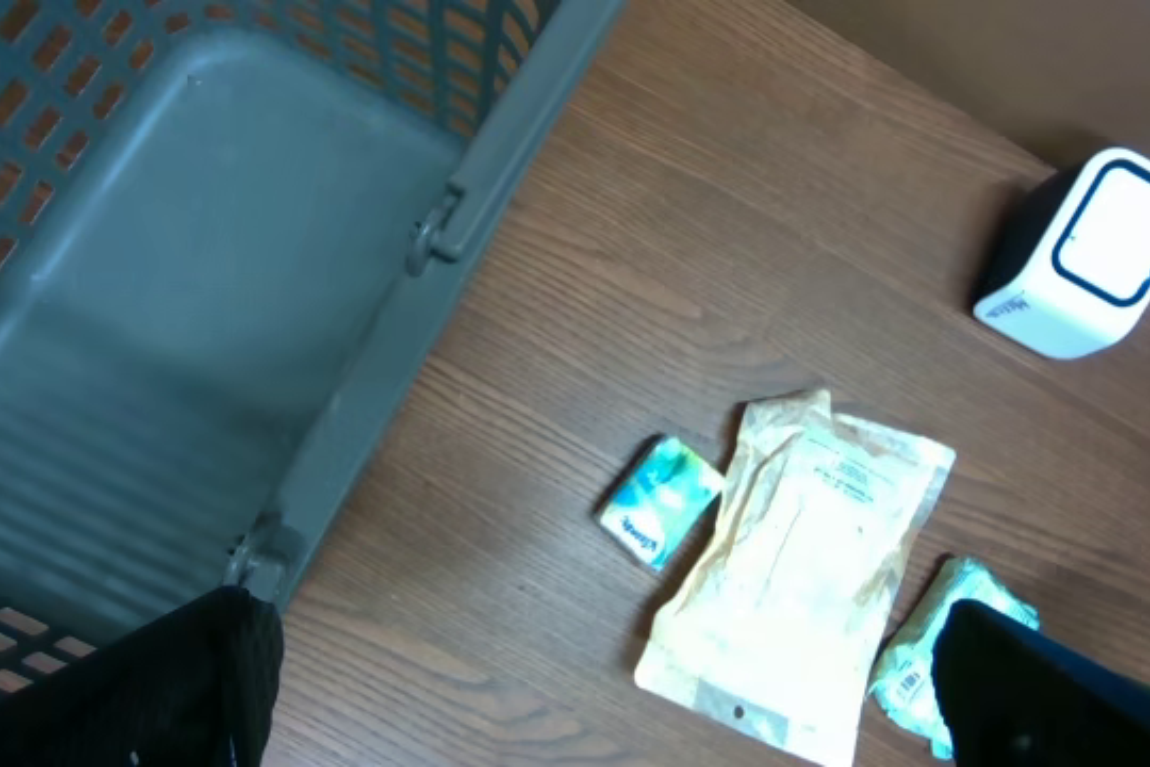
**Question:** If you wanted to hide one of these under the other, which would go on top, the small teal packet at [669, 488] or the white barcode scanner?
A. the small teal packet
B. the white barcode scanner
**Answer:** B.

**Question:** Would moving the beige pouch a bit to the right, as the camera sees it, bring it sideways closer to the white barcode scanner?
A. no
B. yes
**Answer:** B.

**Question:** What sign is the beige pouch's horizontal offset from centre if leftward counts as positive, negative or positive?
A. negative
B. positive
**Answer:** A.

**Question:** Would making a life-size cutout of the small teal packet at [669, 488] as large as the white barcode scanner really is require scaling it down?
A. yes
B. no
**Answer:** B.

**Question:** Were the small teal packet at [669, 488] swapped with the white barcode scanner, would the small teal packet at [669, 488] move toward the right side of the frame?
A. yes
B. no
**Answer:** A.

